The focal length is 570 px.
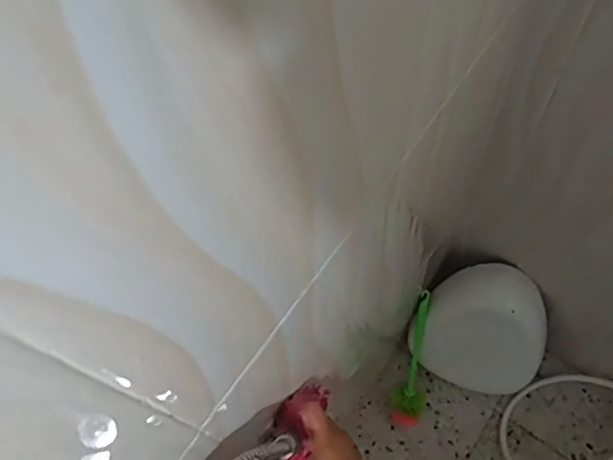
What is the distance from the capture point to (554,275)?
109.8 centimetres

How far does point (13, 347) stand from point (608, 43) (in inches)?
26.22

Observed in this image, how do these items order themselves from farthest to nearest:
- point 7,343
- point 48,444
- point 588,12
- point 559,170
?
point 559,170
point 588,12
point 48,444
point 7,343

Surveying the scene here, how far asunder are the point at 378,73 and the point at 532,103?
22.9cm

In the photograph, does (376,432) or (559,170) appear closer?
(559,170)

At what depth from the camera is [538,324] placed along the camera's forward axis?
3.576 ft

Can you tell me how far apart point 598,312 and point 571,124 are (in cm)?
49.5

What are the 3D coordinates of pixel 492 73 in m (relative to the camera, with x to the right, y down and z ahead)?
(0.257, -0.217, 0.777)

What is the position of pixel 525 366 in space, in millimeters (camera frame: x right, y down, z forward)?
(453, 282, 1175)

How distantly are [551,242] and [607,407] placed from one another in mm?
503

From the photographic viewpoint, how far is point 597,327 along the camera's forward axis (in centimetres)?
112.8

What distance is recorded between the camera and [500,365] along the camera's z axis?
3.971ft

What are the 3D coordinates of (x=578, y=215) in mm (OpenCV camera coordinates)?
(445, -24, 918)

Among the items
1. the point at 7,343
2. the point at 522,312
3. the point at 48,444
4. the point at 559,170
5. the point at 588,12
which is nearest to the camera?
the point at 7,343

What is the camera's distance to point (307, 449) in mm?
556

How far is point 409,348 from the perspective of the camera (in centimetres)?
129.9

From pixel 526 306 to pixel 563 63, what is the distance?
0.529 meters

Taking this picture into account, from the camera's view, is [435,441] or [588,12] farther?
[435,441]

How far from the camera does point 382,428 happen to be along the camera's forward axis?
4.299 ft

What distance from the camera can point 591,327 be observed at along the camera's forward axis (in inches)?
44.87

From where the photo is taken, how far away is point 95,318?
0.231 m

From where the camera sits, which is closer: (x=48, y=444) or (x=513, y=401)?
(x=48, y=444)

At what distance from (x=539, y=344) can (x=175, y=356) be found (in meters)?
0.973
